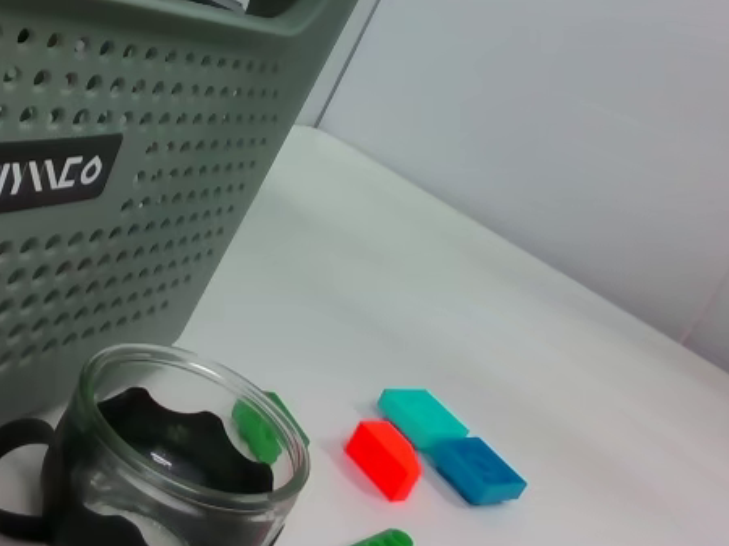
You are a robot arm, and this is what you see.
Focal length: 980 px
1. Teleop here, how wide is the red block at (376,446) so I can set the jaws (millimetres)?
22 mm
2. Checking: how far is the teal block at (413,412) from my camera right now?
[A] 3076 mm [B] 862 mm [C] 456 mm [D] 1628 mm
C
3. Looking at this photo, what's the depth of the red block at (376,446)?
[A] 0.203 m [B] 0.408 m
B
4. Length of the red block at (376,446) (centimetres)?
3.2 cm
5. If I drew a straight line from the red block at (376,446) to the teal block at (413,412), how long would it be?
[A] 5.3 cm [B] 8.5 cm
A
